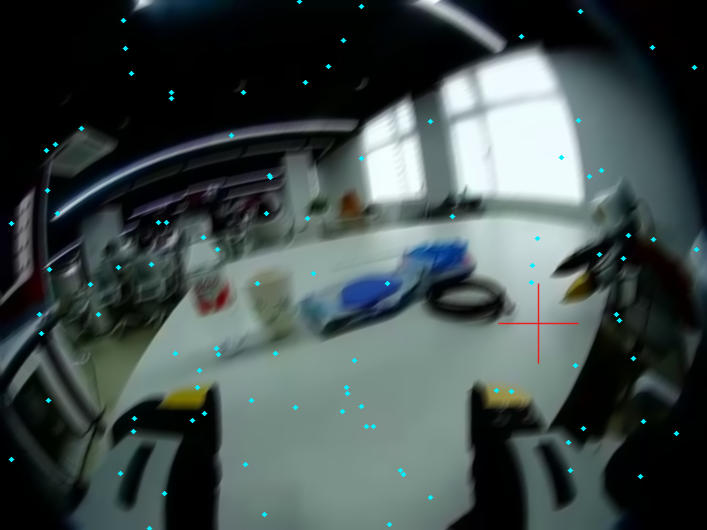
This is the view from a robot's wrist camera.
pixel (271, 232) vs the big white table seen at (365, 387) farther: pixel (271, 232)
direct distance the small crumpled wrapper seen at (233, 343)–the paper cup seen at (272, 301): 3 inches
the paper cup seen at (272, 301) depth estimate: 12 inches
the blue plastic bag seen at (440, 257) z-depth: 17 inches
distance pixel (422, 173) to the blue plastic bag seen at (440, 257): 137 inches
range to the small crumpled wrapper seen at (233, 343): 11 inches
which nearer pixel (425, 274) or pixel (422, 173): pixel (425, 274)
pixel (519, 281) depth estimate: 14 inches
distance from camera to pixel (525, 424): 2 inches
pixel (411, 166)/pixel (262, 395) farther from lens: pixel (411, 166)
